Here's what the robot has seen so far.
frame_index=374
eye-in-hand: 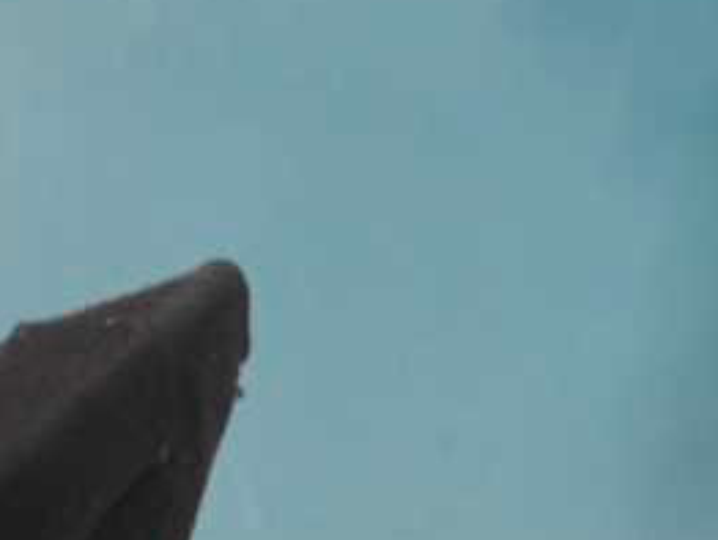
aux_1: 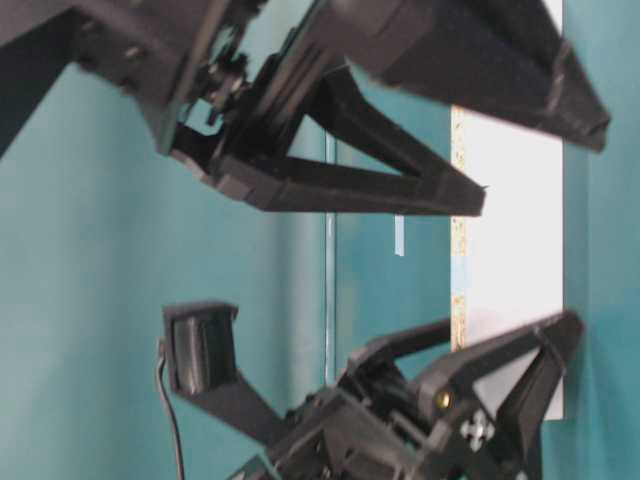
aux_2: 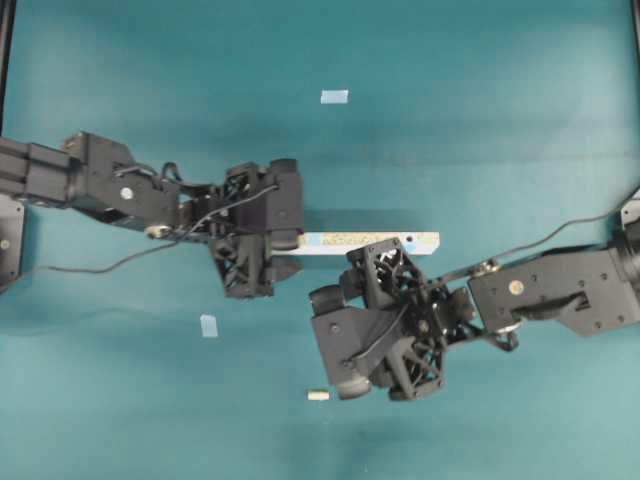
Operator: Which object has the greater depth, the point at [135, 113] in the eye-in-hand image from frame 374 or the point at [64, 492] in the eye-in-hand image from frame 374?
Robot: point at [135, 113] in the eye-in-hand image from frame 374
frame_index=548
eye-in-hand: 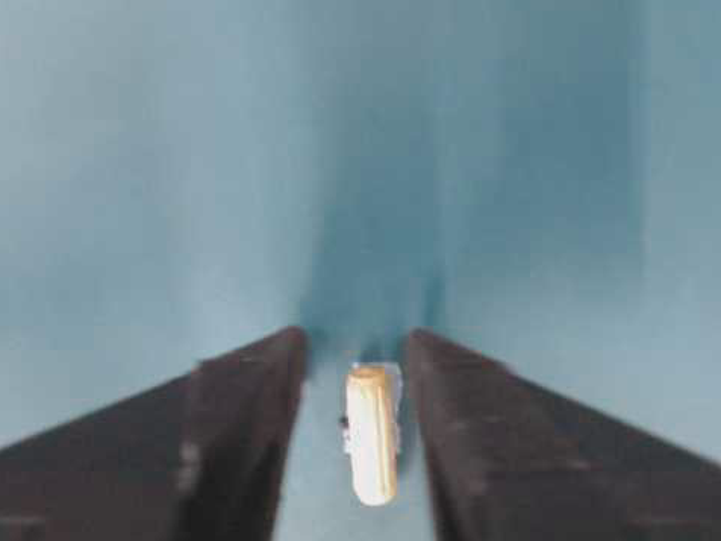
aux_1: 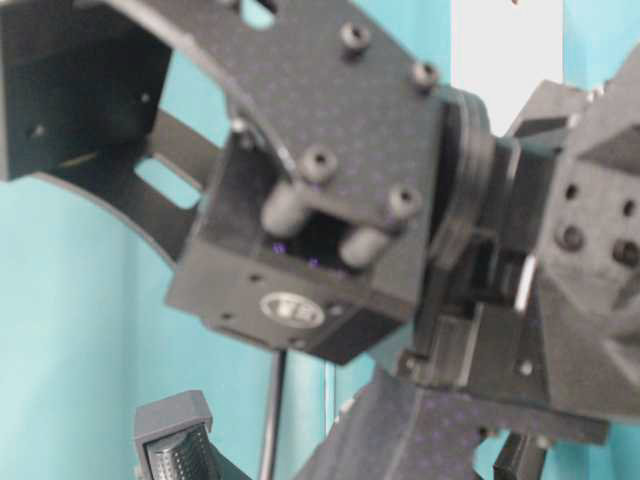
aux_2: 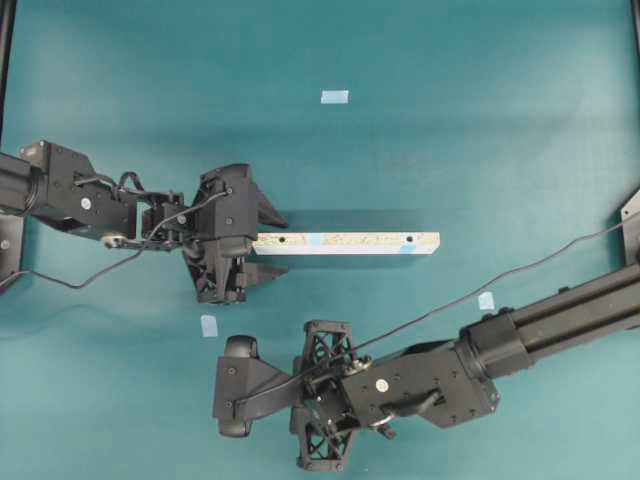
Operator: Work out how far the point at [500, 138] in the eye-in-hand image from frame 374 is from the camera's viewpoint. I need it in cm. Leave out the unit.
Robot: 23.5
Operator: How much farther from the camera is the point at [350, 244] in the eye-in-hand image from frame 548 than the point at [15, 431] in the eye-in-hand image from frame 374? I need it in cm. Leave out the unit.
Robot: 3.5
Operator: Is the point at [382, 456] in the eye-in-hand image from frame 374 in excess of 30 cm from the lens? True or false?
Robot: False.
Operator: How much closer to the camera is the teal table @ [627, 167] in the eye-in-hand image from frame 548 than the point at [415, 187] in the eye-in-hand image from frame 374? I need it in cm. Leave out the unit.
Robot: 9.4
